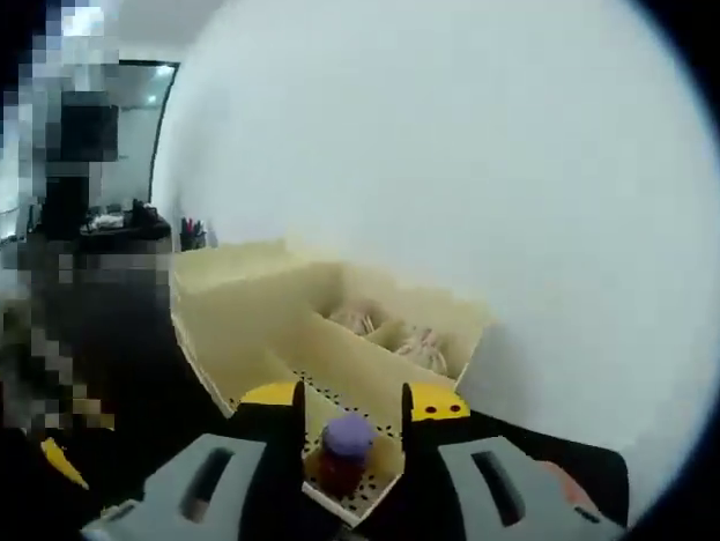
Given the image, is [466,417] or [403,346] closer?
[466,417]

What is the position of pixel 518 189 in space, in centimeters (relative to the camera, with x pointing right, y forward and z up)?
(16.1, 20.1, 8.3)

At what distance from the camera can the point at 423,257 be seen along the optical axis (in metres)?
0.281

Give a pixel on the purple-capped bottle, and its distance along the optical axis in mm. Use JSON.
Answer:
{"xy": [342, 447], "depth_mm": 120}

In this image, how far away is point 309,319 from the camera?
0.935ft

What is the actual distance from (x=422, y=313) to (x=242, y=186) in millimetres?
488

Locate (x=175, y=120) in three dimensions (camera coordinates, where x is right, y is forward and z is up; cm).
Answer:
(-122.0, 103.5, 99.4)

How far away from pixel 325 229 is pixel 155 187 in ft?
7.311

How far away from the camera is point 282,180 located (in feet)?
1.358

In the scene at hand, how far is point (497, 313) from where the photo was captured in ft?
0.776

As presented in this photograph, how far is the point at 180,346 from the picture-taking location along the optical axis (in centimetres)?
28.6

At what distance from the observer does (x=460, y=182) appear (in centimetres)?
23.8

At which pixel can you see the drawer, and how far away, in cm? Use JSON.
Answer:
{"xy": [279, 340], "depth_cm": 28.4}

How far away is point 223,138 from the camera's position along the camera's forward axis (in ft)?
1.843

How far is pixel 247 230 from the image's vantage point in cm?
51.1

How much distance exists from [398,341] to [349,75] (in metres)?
0.397

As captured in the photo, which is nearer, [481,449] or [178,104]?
[481,449]

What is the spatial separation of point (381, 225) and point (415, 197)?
0.192 feet

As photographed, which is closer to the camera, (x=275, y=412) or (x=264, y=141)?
(x=275, y=412)
